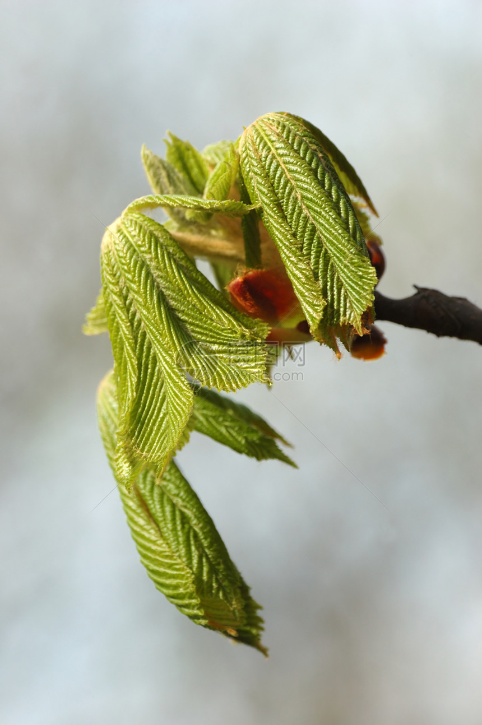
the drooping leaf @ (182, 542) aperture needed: 1.5 centimetres.
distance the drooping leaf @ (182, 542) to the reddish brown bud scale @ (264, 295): 4.9 centimetres.
